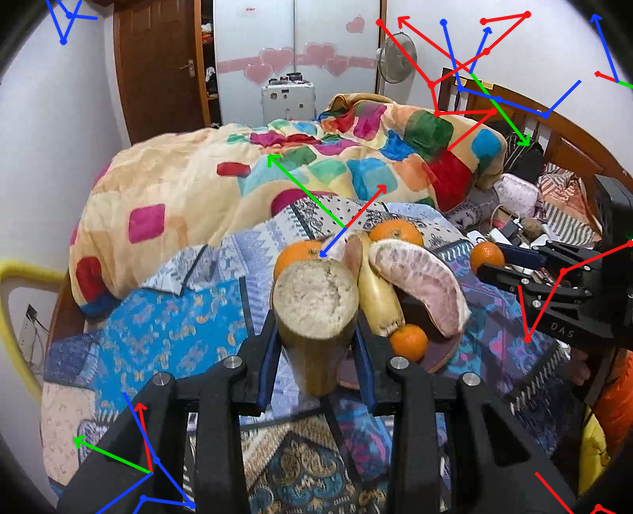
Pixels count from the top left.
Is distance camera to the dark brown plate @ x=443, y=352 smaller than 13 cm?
no
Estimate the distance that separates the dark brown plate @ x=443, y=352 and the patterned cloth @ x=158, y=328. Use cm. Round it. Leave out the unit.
28
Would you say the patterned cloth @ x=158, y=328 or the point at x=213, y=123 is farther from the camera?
point at x=213, y=123
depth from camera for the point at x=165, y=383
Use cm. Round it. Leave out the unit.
6
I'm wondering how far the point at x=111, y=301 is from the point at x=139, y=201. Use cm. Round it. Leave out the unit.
25
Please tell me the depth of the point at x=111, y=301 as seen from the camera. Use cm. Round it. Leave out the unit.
41
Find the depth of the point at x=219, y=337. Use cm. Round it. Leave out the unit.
21
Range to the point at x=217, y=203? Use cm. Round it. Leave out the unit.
44
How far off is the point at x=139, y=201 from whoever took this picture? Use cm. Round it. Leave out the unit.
42
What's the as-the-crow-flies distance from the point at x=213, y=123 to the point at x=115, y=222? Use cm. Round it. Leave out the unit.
160
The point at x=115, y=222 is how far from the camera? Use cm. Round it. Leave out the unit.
40
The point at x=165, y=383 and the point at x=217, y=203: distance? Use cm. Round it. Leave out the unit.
43
